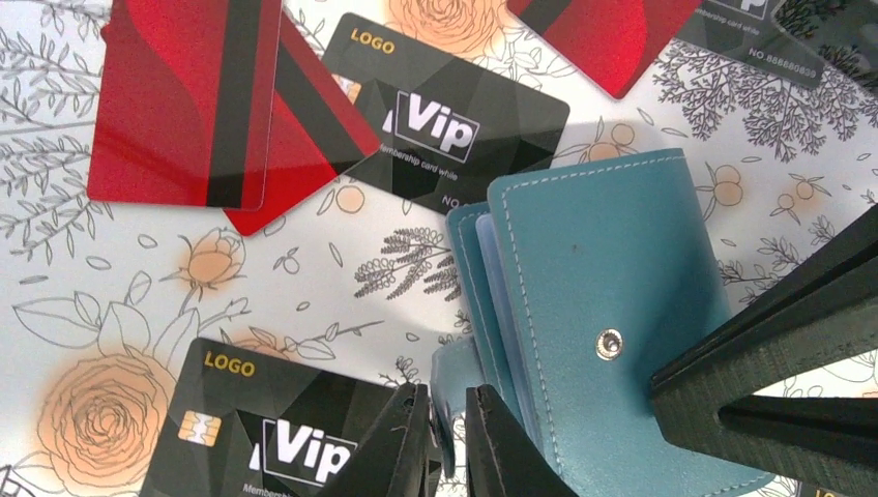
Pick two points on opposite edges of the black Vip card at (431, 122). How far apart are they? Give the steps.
True size ≈ 5.3 cm
Edges: (400, 196), (458, 58)
Apparent size = sqrt((458 - 400)^2 + (196 - 58)^2) = 150 px
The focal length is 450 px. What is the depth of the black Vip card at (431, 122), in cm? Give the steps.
Distance = focal length * true size / apparent size = 450 * 5.3 / 150 = 15.9 cm
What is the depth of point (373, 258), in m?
0.146
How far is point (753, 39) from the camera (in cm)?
16.7
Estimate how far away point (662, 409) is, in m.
0.120
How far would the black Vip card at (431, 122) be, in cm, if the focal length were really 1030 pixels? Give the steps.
Distance = focal length * true size / apparent size = 1030 * 5.3 / 150 = 36.4 cm
